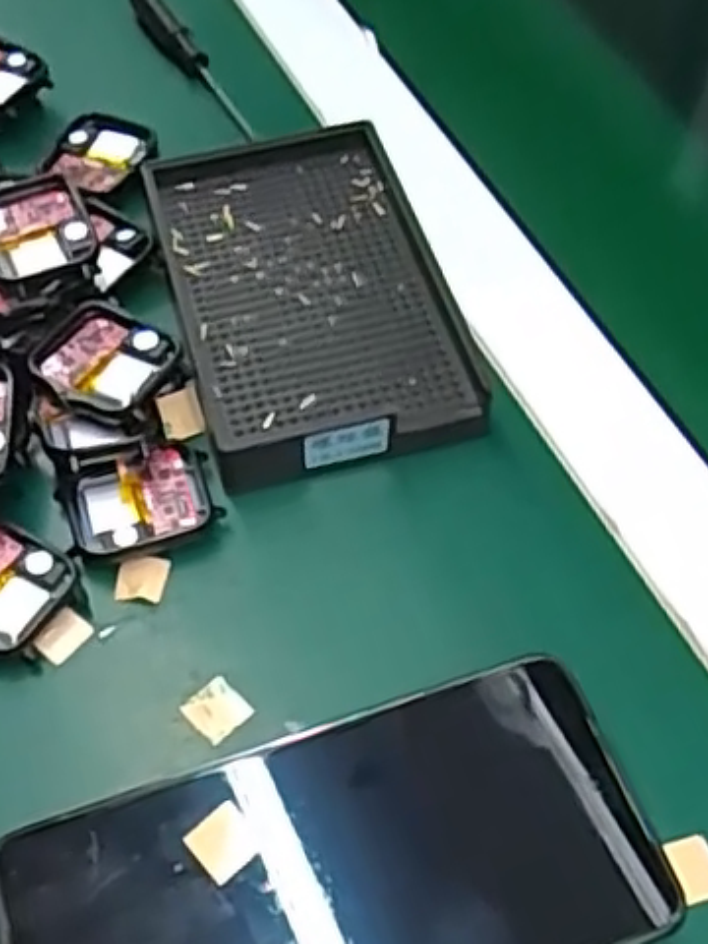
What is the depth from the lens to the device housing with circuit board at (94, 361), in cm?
36.5
